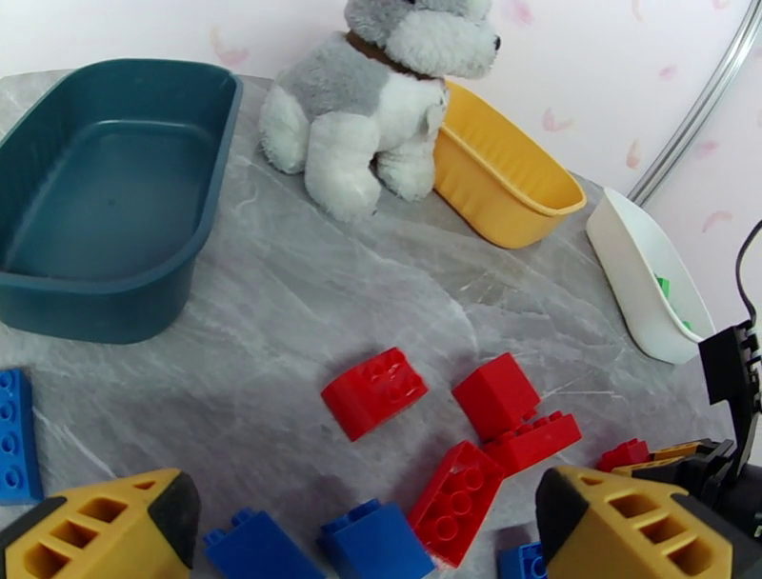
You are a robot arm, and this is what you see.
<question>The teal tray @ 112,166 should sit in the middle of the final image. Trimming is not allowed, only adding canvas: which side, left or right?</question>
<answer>left</answer>
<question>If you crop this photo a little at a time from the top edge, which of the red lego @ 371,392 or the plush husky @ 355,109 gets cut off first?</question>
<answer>the plush husky</answer>
